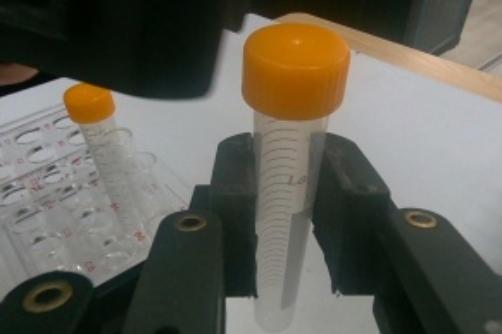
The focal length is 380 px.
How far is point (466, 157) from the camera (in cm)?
31.6
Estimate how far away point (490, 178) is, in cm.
29.6
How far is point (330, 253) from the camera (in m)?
0.086
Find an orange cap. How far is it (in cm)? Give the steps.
Position in the image: (295, 52)
Edges: (244, 69), (346, 74)
Size in pixels = √((346 − 244)² + (74 − 69)²) = 102 px
Real size ≈ 1.9 cm
Depth = focal length × real size ÷ size in pixels = 380 × 1.9 ÷ 102 = 7.1 cm
